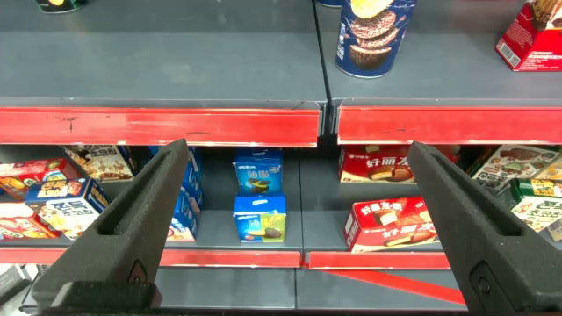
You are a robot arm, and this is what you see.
If I'm looking through this camera, how far away is the surface at (322, 50)? Tell me briefly.
The surface at (322, 50) sits about 0.349 m away.
For the surface at (284, 164) and the surface at (245, 75), whose distance to the camera is larger? Tell me briefly.
It's the surface at (284, 164).
Compare the depth of the surface at (192, 191) and the surface at (99, 271); which is closer to the camera? Tell me briefly.
The nearer one is the surface at (99, 271).
Depth of the surface at (326, 79) from the viewer? Tell me briefly.
I'd estimate 0.320 m.
Taking depth into account, what's the distance between the surface at (99, 271) and the surface at (245, 75)? Tell me briefly.
It's about 0.276 m.
Is the surface at (302, 99) more than 0.68 m from where the picture was taken?
no
how far apart the surface at (192, 191) and the surface at (302, 99)
Tell me briefly.
About 0.403 m apart.
Distance between the surface at (284, 164) and the surface at (322, 50) please
Tell me briefly.
~0.441 m
